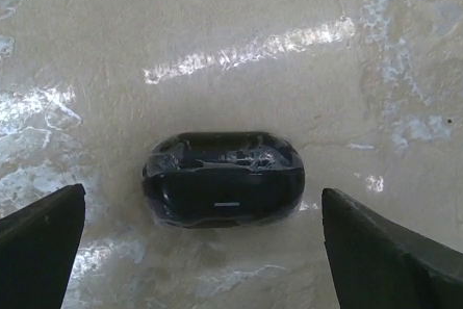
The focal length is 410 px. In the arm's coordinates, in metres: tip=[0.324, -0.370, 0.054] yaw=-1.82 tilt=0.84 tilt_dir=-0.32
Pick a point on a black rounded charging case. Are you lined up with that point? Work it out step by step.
Black rounded charging case: pixel (207, 180)
Spot straight below the gripper: (201, 192)
Error right in the picture ≈ 0.003 m
Error up in the picture ≈ 0.005 m
Picture right, in the arm's axes = (cos(yaw), sin(yaw)) = (cos(-1.82), sin(-1.82)) = (-0.247, -0.969)
Picture up, in the arm's axes = (-sin(yaw), cos(yaw)) = (0.969, -0.247)
Move = error right × picture right + error up × picture up = 0.003 × (-0.247, -0.969) + 0.005 × (0.969, -0.247) = (0.004, -0.004) m
Goal = tip + move = (0.324, -0.370) + (0.004, -0.004) = (0.328, -0.374) m
Distance to move = √(0.004² + (-0.004)²) = 0.006 m
Lined up (within 0.02 m)? 0.006 < 0.02, so yes
